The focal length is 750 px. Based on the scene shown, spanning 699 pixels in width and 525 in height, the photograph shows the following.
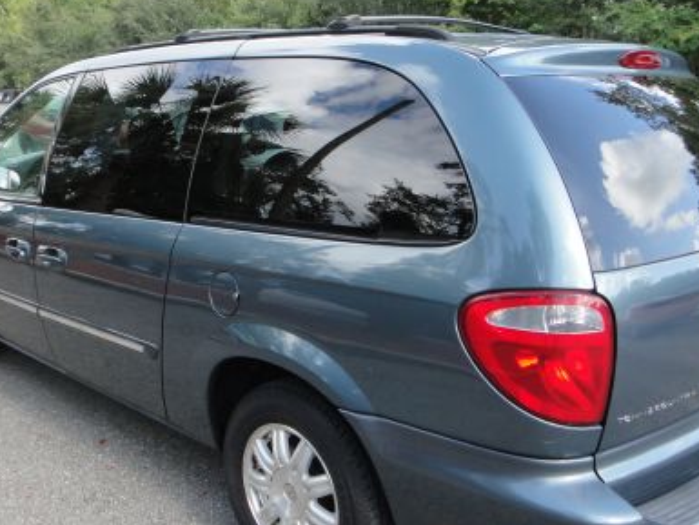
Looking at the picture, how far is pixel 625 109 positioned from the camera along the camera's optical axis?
2254 millimetres

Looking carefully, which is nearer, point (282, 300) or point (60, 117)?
point (282, 300)

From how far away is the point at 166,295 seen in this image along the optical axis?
8.80ft

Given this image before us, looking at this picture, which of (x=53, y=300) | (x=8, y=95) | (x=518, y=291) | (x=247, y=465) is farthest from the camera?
(x=8, y=95)

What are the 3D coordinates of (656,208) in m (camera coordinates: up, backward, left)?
(0.15, -2.10, -0.84)

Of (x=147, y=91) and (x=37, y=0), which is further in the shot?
(x=37, y=0)

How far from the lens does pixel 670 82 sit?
261 cm

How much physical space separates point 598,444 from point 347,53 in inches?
52.8

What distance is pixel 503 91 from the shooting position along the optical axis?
2.03 metres

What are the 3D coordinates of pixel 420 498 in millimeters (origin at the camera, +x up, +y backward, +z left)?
(-644, -2066, -191)

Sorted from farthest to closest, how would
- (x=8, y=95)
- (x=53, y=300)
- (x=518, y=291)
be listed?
(x=8, y=95), (x=53, y=300), (x=518, y=291)

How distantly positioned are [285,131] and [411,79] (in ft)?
1.59

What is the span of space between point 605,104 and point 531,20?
1568cm

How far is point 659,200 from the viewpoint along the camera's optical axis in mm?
2130

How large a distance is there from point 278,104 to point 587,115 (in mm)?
971

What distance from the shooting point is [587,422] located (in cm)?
188

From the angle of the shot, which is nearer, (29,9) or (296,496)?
(296,496)

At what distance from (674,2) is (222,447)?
2137 centimetres

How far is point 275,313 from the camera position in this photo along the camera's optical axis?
2305 mm

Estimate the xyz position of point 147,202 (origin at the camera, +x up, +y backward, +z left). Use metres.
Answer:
(0.23, -2.83, 0.77)

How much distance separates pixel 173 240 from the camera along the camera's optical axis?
8.69 ft

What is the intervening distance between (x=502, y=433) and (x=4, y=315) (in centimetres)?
283

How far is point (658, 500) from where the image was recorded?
203 centimetres
